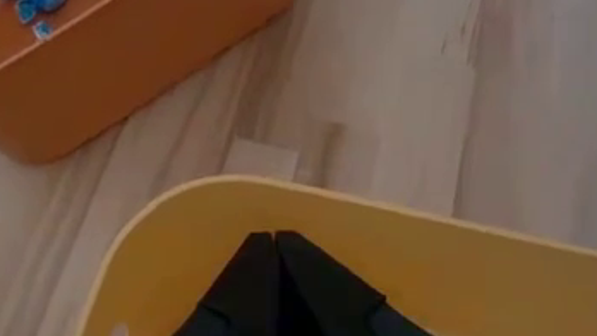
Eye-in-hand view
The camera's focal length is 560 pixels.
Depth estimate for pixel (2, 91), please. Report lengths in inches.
9.7 inches
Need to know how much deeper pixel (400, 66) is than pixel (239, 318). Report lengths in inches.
12.0 inches
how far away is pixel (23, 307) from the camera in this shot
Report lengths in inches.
11.7 inches
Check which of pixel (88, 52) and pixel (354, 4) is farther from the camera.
Pixel (354, 4)
